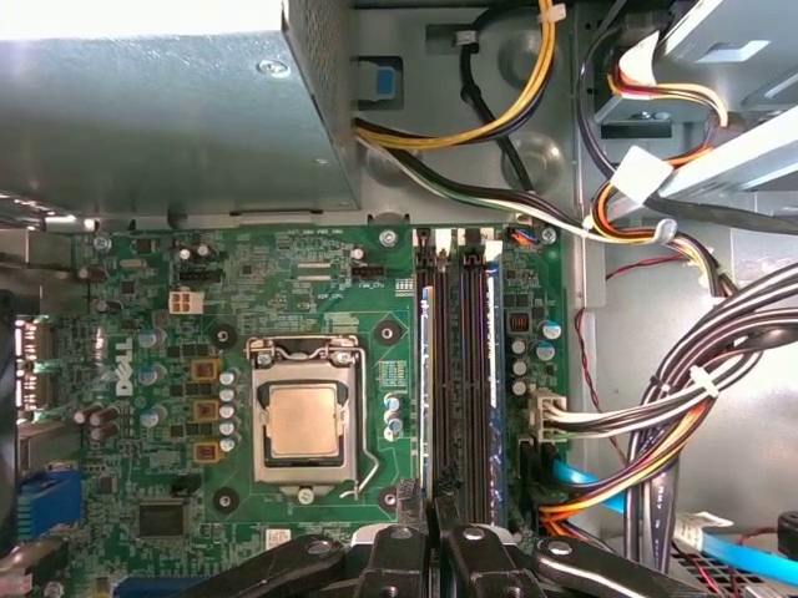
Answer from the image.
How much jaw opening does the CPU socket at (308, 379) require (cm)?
Just about 4.8 cm.
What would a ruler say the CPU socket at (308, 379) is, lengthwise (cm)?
It's 6.8 cm long.
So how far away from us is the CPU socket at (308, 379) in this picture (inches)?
About 8.8 in.
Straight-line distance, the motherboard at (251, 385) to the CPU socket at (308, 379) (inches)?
1.1 in
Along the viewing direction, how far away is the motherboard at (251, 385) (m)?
Approximately 0.225 m.
